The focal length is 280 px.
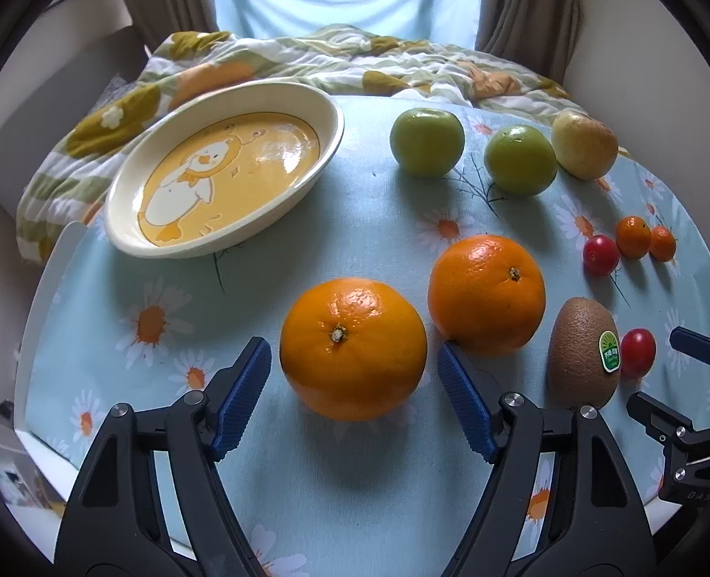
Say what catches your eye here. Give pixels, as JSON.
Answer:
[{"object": "cream dish", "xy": [130, 237]}]

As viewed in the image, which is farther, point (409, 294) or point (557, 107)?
point (557, 107)

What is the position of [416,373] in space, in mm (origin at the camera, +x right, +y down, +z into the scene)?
(22, 31, 98)

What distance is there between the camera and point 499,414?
2.69 inches

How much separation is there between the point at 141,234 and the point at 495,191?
264 mm

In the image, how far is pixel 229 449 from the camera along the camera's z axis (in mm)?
67

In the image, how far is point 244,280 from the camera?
155mm

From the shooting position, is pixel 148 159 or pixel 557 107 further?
pixel 557 107

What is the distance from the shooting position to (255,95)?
0.21 meters

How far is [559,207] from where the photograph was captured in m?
0.17

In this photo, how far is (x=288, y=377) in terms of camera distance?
0.10m

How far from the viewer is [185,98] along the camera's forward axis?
0.54 metres

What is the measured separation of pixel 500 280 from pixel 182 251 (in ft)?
0.48

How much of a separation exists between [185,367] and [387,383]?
0.373 feet

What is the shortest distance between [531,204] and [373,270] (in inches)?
5.34

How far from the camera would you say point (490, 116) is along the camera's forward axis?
0.758 feet

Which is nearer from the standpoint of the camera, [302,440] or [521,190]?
[302,440]

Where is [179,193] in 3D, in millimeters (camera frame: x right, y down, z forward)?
(-139, -73, 181)
